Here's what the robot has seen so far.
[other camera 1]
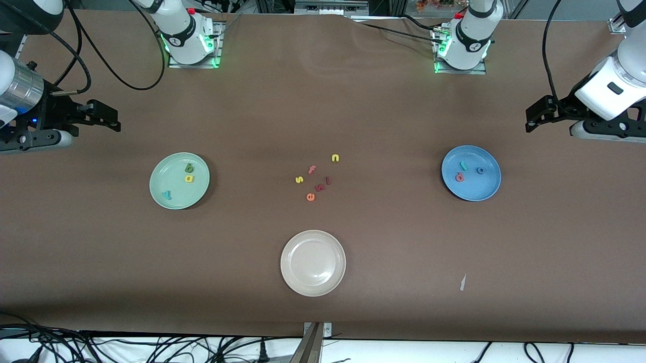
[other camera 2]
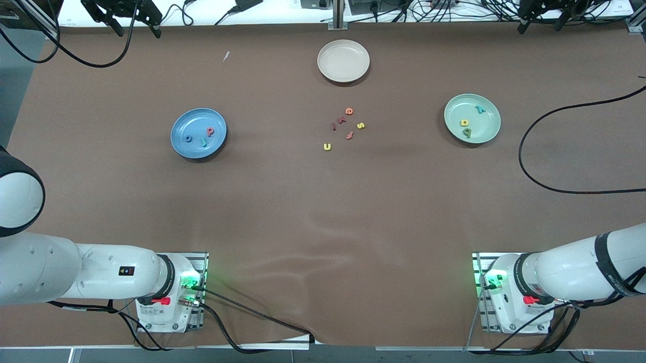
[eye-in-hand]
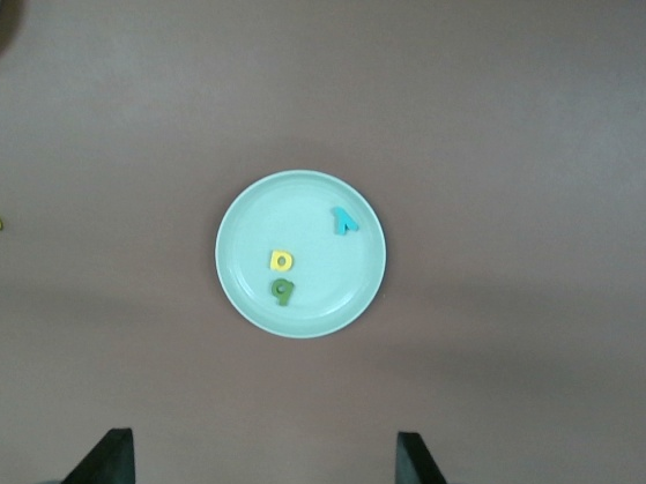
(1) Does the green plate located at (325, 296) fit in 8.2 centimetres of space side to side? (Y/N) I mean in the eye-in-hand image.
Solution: N
